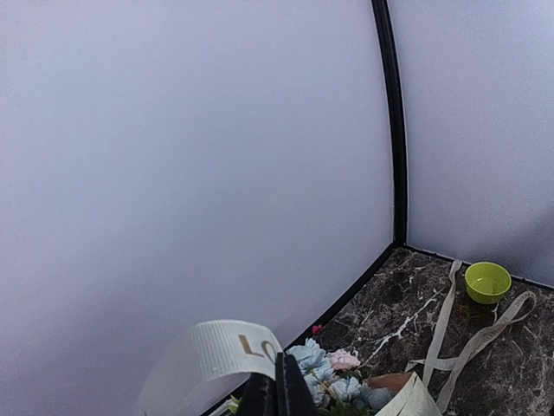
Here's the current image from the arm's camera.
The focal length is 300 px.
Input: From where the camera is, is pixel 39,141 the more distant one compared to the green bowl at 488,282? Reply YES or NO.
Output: NO
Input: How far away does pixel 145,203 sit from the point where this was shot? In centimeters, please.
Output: Roughly 34.5 cm from the viewpoint.
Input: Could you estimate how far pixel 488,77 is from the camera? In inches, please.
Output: 19.2 in, roughly.
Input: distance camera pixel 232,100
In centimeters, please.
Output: Its depth is about 40.0 cm.
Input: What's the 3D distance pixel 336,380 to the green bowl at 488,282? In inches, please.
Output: About 17.3 in.
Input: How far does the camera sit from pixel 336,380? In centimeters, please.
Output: 41.1 cm.
